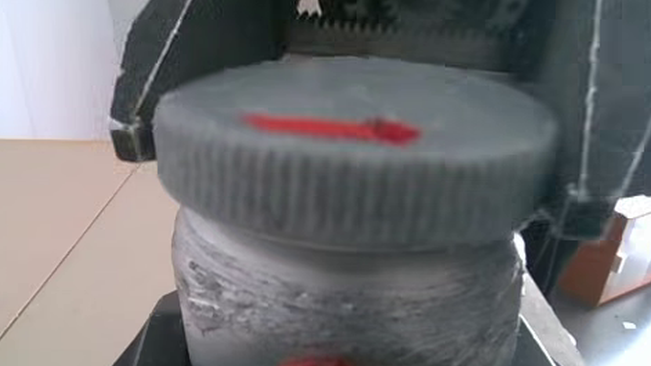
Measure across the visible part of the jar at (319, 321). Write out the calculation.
Physical span ≈ 3.9 cm
Opposite edges: (184, 321), (517, 321)
Apparent span = 517 - 184 = 333 px
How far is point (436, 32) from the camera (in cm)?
9.5
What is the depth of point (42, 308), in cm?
39.5
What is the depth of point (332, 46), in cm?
10.2
